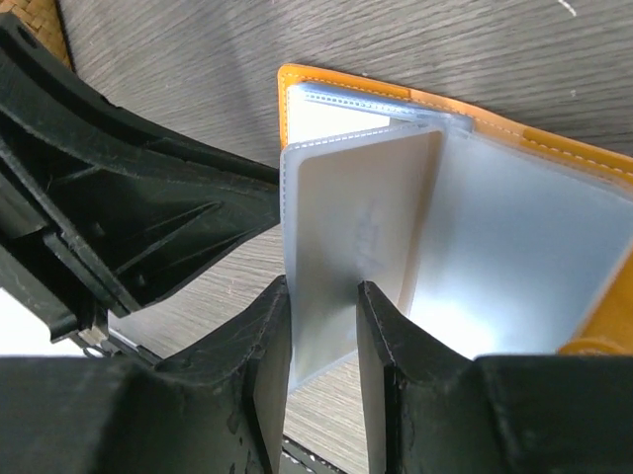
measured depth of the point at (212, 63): 21.5 cm
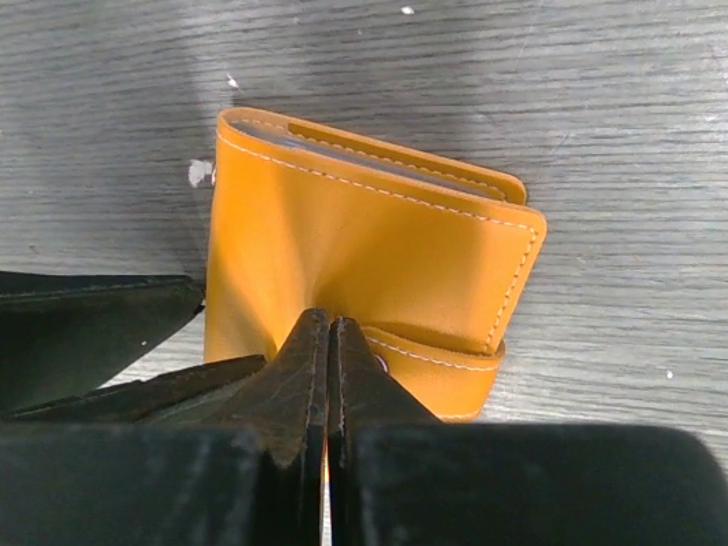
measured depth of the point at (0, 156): 17.0 cm
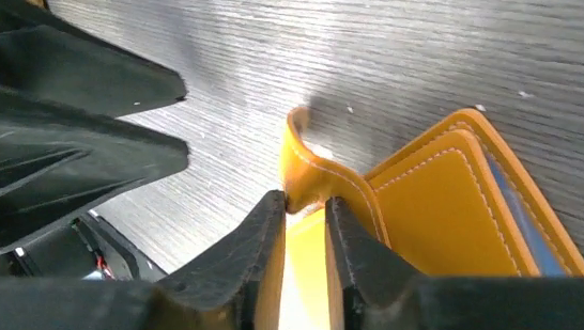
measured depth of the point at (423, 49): 11.9 cm
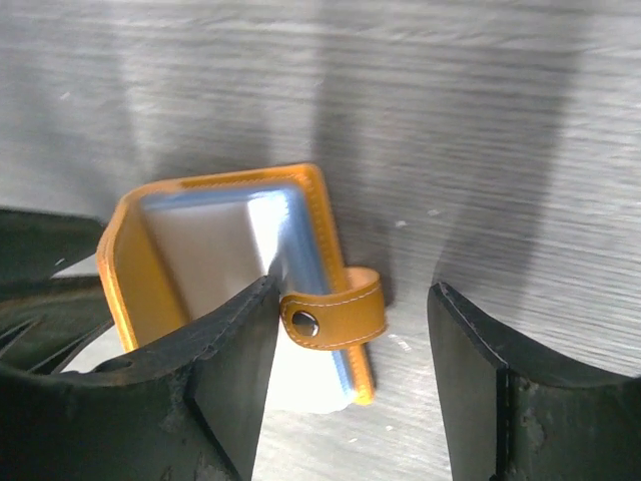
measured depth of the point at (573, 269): 12.5 cm
